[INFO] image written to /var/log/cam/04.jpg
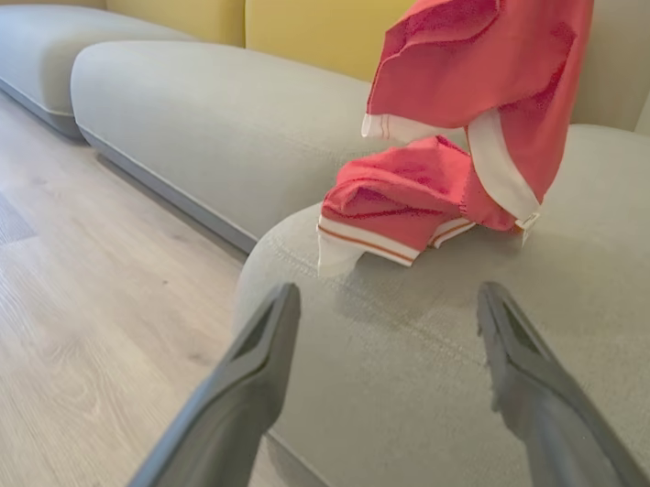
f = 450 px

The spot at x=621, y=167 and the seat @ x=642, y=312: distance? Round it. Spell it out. Forty-five centimetres.
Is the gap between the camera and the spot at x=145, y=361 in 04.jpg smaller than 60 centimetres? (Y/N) N.
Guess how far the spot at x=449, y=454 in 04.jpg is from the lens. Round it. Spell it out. Thirty-three centimetres.
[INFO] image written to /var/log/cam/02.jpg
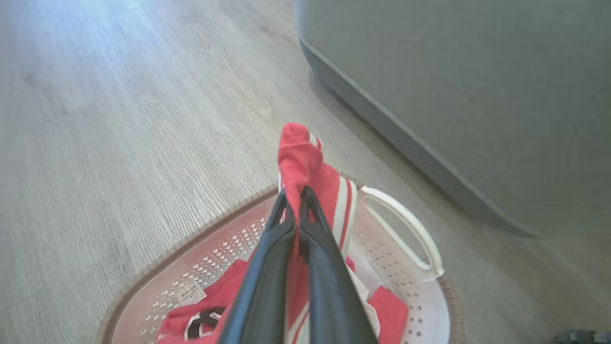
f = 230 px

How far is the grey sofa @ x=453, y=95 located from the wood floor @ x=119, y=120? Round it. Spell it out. Fifty-seven centimetres.
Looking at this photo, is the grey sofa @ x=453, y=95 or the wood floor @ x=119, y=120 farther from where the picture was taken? The wood floor.
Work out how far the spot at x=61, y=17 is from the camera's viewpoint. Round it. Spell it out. Fifty-nine centimetres.
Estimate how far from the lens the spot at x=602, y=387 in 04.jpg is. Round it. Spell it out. Twenty-nine centimetres.
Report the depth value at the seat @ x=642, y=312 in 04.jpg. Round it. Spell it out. Thirty-four centimetres.
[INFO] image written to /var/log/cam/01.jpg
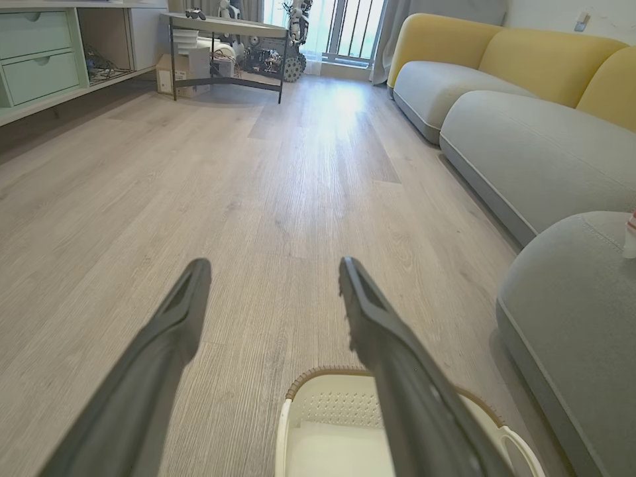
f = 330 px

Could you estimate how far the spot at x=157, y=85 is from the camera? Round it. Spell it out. Two hundred fifteen centimetres.
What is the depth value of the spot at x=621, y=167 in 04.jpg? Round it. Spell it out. Sixty-seven centimetres.
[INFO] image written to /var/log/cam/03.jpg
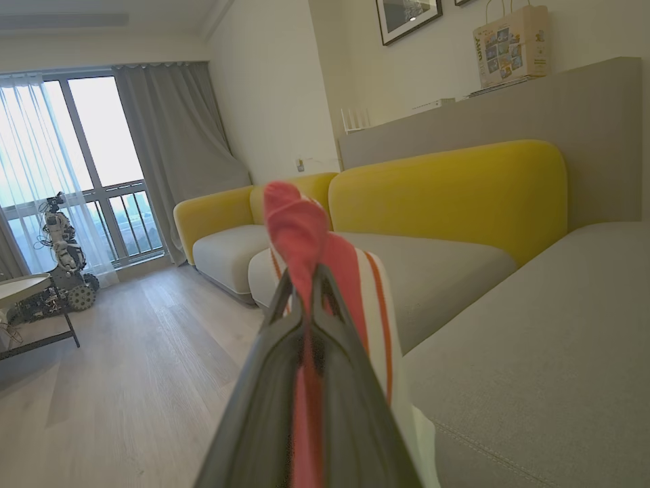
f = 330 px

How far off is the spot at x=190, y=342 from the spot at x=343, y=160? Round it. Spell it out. One hundred forty-two centimetres.
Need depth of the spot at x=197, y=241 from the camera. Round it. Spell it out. Two hundred seventy-four centimetres.
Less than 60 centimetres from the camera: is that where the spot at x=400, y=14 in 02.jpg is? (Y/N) Y.
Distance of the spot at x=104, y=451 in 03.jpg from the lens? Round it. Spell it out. One hundred four centimetres.
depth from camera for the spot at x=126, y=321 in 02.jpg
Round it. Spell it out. Nineteen centimetres.
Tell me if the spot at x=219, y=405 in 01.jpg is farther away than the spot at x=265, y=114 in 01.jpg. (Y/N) N.
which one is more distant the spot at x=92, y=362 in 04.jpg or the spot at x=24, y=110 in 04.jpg The spot at x=24, y=110 in 04.jpg.
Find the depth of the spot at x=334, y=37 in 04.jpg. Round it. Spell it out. One hundred thirty-nine centimetres.
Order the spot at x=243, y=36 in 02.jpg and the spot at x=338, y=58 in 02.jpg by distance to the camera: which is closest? The spot at x=338, y=58 in 02.jpg.
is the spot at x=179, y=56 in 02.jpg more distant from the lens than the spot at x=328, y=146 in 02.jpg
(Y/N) Y.
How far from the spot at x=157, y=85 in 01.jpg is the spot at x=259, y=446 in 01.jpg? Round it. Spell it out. Two hundred forty-one centimetres.
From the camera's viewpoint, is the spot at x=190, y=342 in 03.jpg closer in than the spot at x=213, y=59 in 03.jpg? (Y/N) Y.
